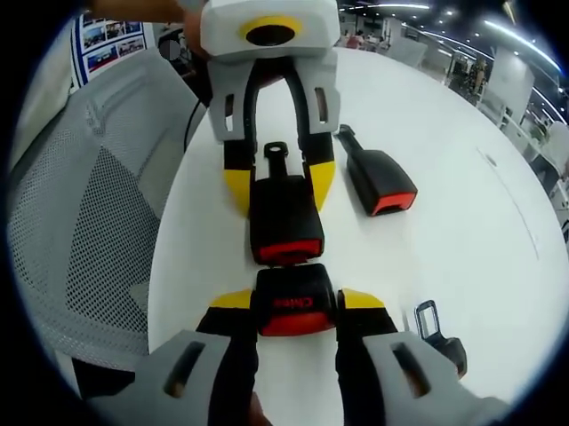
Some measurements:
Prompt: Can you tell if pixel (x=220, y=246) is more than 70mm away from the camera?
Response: Yes

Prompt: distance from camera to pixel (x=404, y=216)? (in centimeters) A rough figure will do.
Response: 17

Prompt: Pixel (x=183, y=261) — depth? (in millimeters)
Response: 145

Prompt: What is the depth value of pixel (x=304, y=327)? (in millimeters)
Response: 101

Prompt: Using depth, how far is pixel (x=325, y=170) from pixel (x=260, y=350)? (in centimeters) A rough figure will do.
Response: 15

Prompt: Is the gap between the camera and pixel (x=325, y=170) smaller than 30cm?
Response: Yes

